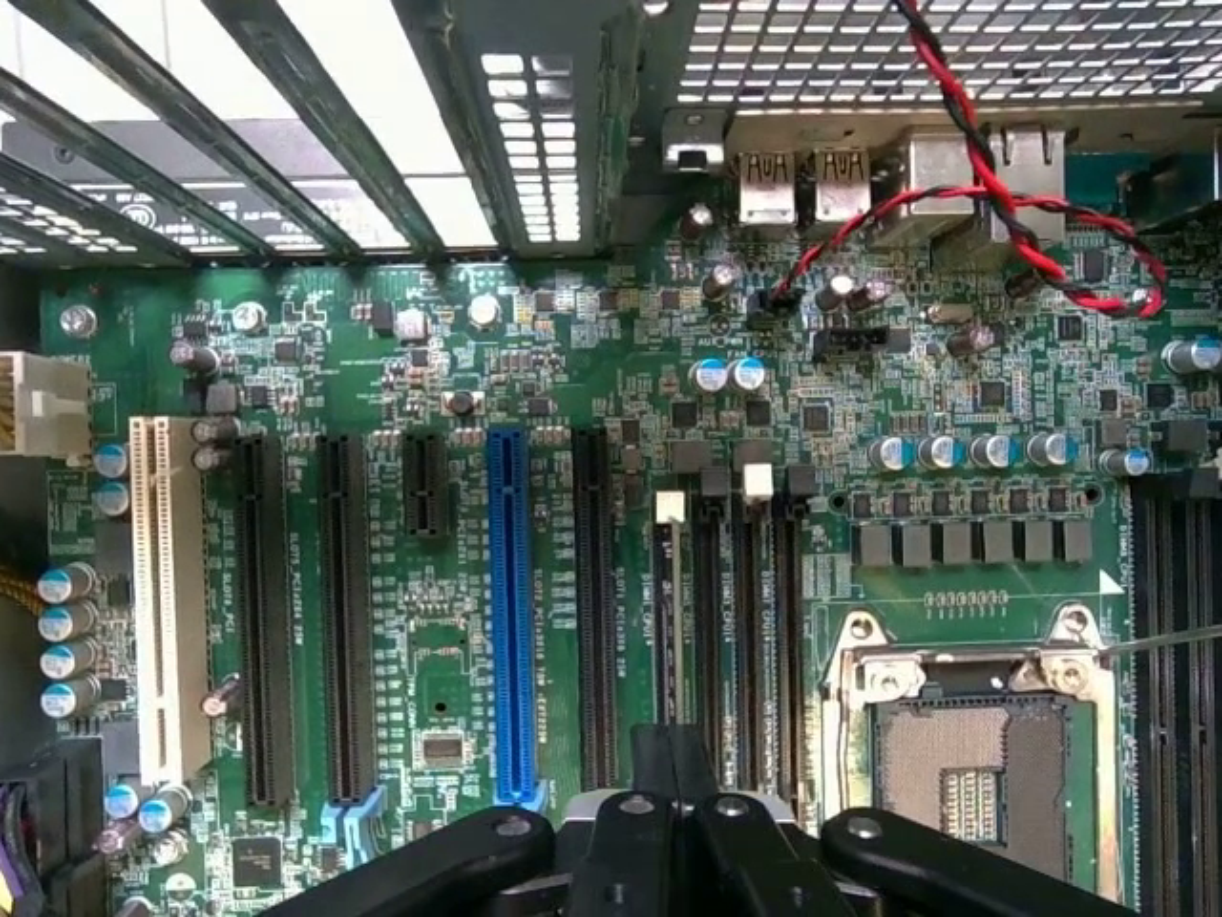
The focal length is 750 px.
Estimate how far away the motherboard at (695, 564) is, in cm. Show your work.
Physical size ≈ 27.2 cm
Opposite edges: (47, 575), (1134, 557)
Size in pixels = √((1134 - 47)² + (575 - 557)²) = 1087 px
Depth = focal length × physical size / size in pixels = 750 × 27.2 / 1087 = 18.8 cm
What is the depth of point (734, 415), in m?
0.191
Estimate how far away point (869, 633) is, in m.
0.193
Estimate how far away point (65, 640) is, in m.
0.181
